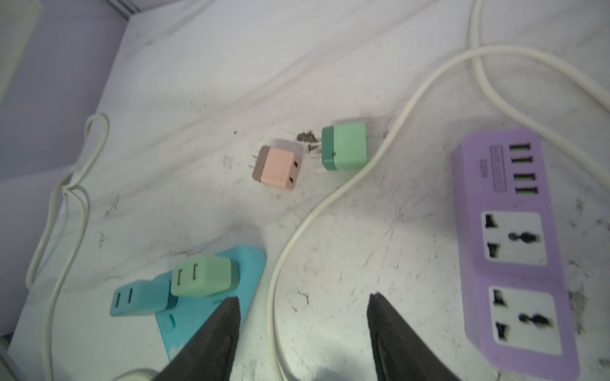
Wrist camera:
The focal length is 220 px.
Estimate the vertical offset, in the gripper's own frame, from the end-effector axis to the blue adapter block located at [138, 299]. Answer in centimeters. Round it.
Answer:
10 down
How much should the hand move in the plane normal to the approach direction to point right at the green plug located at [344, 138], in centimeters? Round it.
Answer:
5 right, 3 up
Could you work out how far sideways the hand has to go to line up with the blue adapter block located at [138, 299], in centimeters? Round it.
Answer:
15 left
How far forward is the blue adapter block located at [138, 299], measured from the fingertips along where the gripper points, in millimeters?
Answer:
76
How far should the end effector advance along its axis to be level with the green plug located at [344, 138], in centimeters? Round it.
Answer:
16
